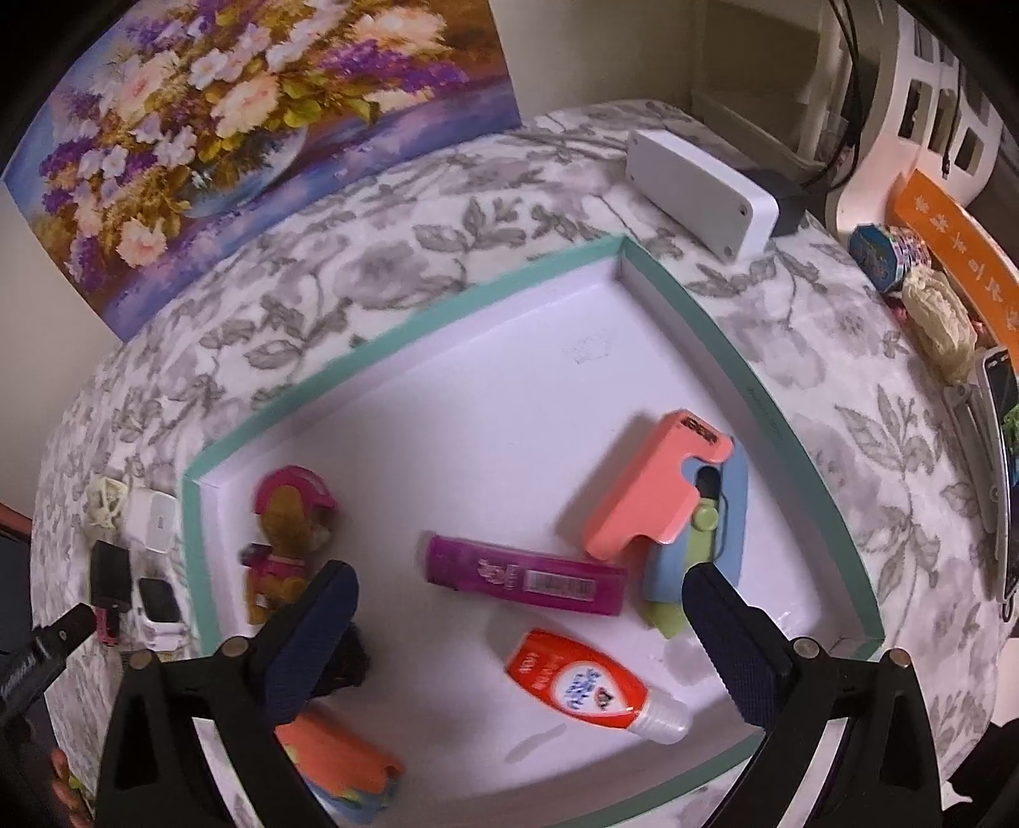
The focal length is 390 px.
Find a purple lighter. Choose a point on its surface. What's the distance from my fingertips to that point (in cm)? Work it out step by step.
Where the fingertips would meet: pixel (519, 556), depth ≈ 12.9 cm
Purple lighter: pixel (523, 577), depth ≈ 14.1 cm
Forward = object depth − fingertip depth = 14.1 − 12.9 = 1.2 cm
Right of the fingertips ≈ 0.1 cm
Down from the fingertips ≈ 1.2 cm
Total distance = √(forward² + right² + down²) = √(1.2² + 0.1² + 1.2²) = 1.7 cm
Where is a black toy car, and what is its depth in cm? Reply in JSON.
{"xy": [344, 656], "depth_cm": 13.4}
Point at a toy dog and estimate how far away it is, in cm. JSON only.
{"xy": [287, 542], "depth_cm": 14.2}
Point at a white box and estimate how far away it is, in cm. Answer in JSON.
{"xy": [701, 185], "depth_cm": 17.5}
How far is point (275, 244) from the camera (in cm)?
28.6
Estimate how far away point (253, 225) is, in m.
0.29
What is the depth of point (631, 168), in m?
0.22
